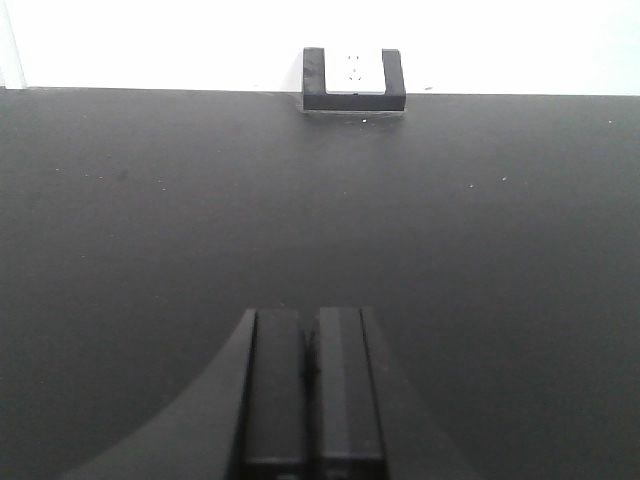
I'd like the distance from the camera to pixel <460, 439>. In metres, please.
Looks like 0.263 metres.

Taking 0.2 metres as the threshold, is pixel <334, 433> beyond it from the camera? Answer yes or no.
no

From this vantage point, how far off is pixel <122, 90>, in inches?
29.7 inches, roughly.

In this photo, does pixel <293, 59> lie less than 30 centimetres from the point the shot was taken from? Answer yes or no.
no

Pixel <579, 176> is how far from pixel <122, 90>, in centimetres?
They're about 63.5 centimetres apart.

